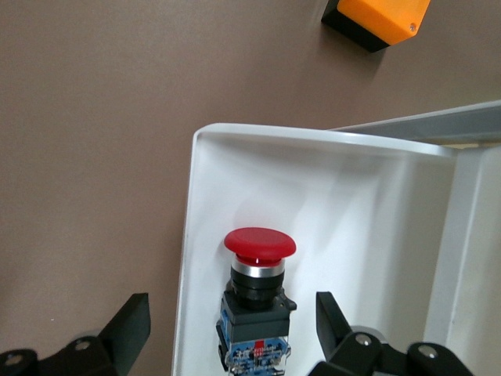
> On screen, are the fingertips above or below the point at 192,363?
above
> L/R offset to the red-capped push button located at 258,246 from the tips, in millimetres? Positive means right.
14
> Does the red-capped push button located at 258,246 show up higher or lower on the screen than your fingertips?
higher
